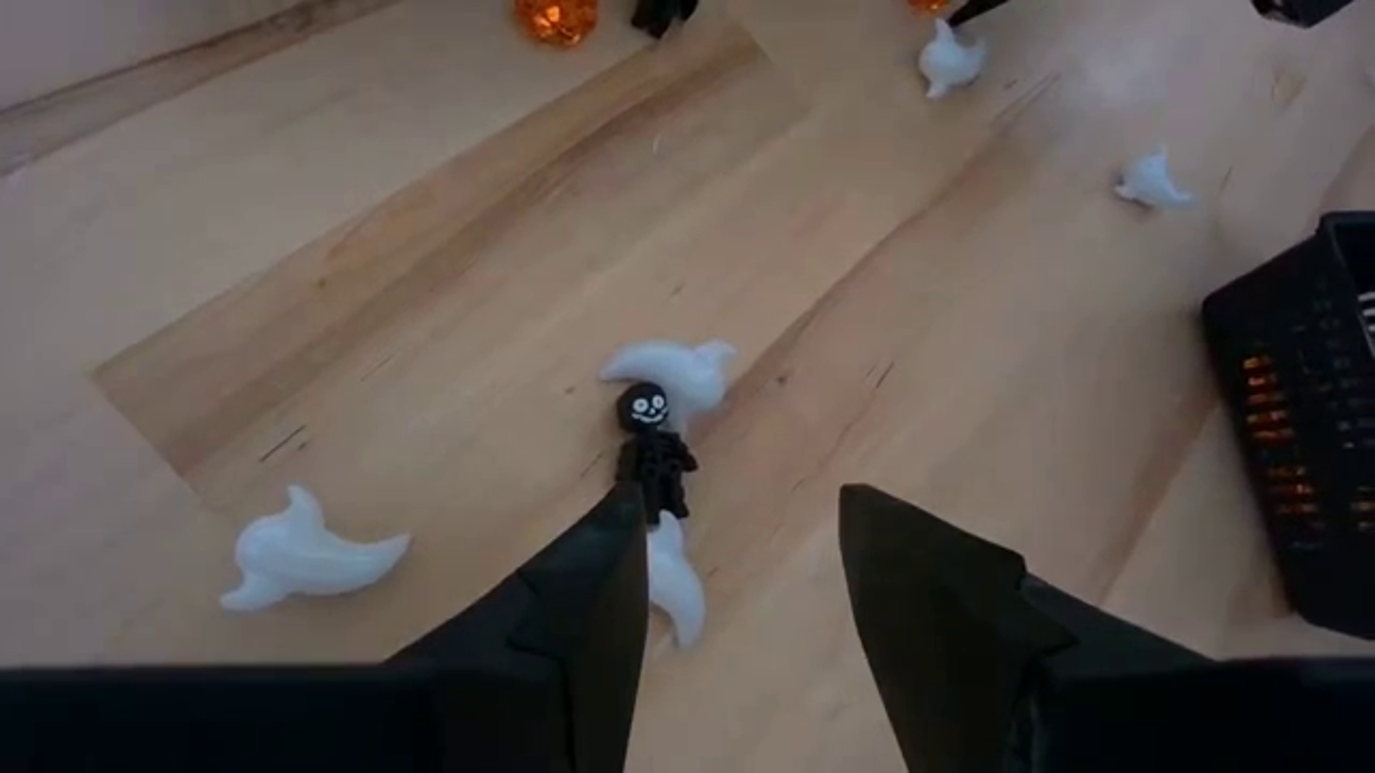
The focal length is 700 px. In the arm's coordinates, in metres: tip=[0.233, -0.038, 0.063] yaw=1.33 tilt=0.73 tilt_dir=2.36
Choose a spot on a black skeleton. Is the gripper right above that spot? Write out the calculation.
Black skeleton: pixel (654, 447)
Where the gripper would land: (612, 537)
Gap right in the image ≈ 0.006 m
Gap up in the image ≈ 0.021 m
Image right, in the arm's axes = (cos(yaw), sin(yaw)) = (cos(1.33), sin(1.33)) = (0.238, 0.971)
Image up, in the arm's axes = (-sin(yaw), cos(yaw)) = (-0.971, 0.238)
Move = gap right × image right + gap up × image up = 0.006 × (0.238, 0.971) + 0.021 × (-0.971, 0.238) = (-0.019, 0.011) m
New position = tip + move = (0.233, -0.038) + (-0.019, 0.011) = (0.214, -0.027) m
Distance to move = √((-0.019)² + 0.011²) = 0.022 m
Lined up (within 0.02 m)? 0.022 ≥ 0.02, so no
